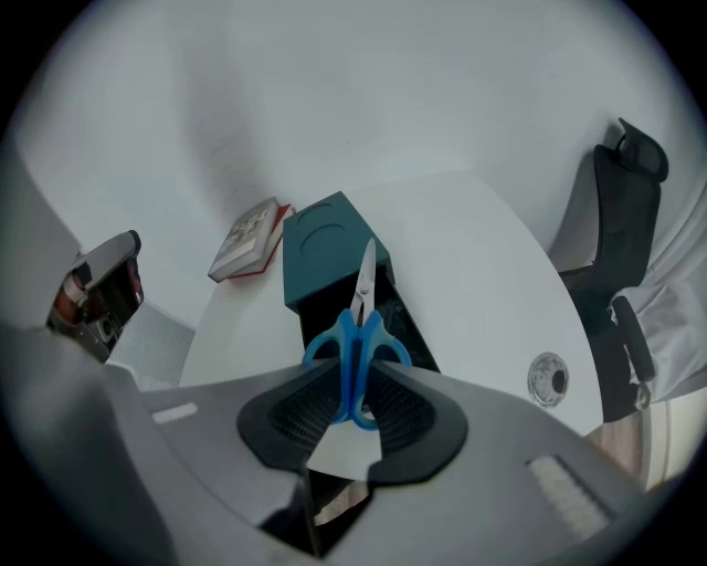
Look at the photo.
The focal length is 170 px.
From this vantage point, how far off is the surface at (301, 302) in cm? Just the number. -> 20.9
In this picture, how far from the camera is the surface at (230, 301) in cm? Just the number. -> 37.5
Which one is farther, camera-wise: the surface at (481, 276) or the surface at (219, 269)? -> surface at (219, 269)
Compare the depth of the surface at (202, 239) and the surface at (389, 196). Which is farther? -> surface at (202, 239)
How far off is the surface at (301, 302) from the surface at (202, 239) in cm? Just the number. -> 73.9
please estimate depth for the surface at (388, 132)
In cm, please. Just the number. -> 32.6
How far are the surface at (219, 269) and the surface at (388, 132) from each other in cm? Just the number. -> 53.3
